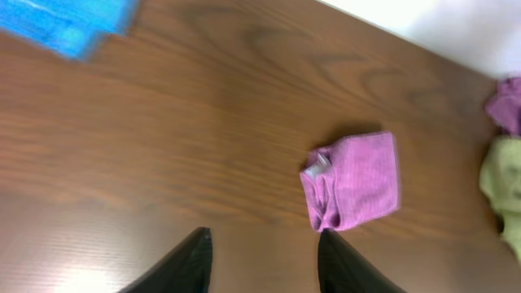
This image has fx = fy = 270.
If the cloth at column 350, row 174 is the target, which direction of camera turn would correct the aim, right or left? right
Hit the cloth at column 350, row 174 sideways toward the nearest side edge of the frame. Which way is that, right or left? right
